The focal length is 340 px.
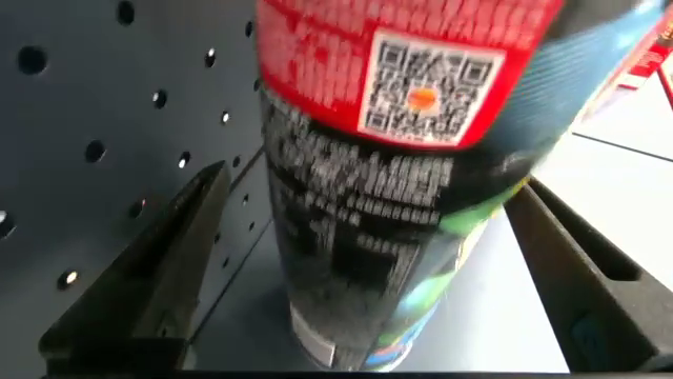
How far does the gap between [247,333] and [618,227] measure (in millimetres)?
251

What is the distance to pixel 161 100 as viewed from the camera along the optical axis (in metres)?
0.104

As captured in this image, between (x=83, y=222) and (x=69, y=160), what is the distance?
20 millimetres

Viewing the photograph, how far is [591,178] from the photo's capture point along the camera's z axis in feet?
0.872

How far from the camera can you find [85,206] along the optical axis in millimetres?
93

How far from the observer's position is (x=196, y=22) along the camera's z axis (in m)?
0.104

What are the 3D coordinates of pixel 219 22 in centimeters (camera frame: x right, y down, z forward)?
(-3.9, -5.6, 11.3)

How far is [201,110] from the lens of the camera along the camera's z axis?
12.1 cm

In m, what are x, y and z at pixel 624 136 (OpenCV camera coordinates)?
(0.263, -0.054, 0.315)

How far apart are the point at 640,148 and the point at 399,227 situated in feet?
1.174

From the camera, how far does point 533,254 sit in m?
0.100

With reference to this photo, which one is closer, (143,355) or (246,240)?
(143,355)

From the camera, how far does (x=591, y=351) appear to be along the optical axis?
7.8 centimetres

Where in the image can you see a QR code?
[422,90]

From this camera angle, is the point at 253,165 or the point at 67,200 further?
the point at 253,165

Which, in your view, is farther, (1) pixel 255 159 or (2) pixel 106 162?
(1) pixel 255 159

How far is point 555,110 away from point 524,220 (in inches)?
2.55

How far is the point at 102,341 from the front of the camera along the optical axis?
0.062 m
